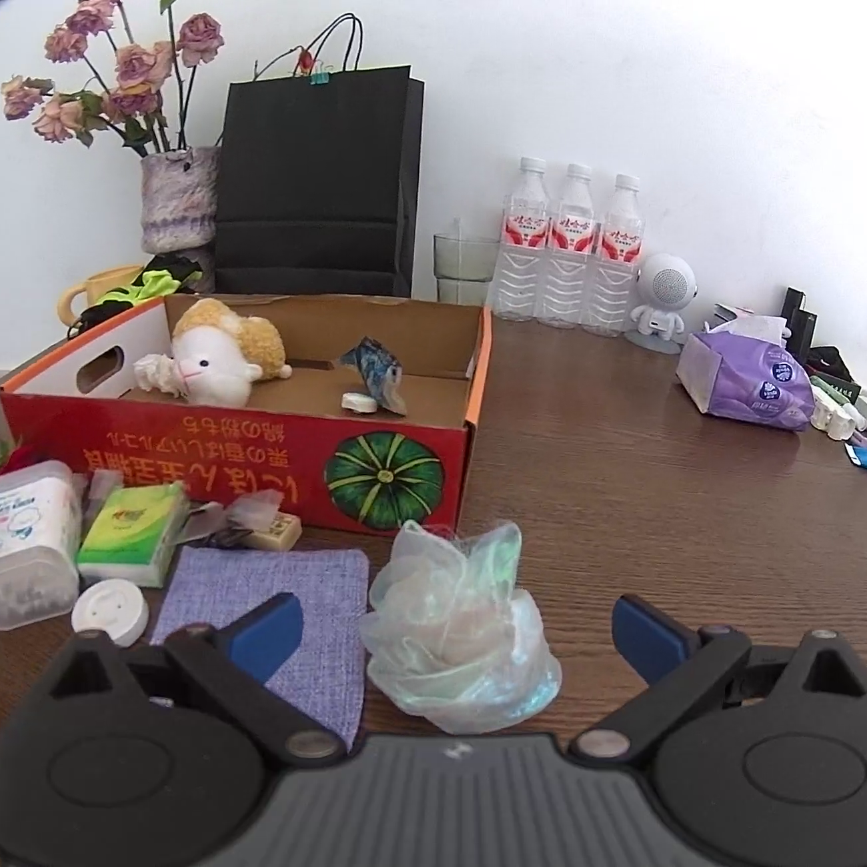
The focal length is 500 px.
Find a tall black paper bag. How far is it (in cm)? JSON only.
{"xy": [319, 164], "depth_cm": 48.5}
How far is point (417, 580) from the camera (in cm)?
16.3
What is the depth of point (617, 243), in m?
0.56
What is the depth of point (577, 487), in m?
0.32
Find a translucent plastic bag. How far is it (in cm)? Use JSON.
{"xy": [456, 642], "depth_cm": 15.3}
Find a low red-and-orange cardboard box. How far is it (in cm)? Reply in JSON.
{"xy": [345, 471], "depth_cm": 23.5}
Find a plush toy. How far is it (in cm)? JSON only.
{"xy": [223, 350], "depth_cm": 32.3}
